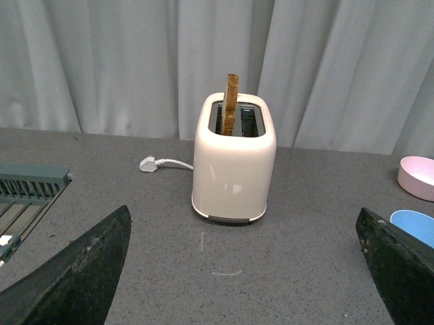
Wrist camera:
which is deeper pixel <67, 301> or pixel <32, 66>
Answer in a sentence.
Of the pair pixel <67, 301> and pixel <32, 66>, the one farther out is pixel <32, 66>.

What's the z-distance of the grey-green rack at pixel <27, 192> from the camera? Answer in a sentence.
The distance between the lens and the grey-green rack at pixel <27, 192> is 57.8 cm.

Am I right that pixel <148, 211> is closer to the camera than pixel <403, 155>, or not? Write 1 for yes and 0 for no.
1

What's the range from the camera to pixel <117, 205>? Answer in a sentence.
Pixel <117, 205> has a depth from the camera of 50.7 cm.

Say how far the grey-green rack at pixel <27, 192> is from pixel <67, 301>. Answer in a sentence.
Measured in 3D, the distance from the grey-green rack at pixel <27, 192> to pixel <67, 301> is 63.5 cm.

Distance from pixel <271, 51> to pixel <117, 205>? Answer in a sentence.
Measured in 3D, the distance from pixel <117, 205> to pixel <271, 51> is 44.3 cm.

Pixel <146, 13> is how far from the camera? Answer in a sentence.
The camera depth at pixel <146, 13> is 57.2 cm.

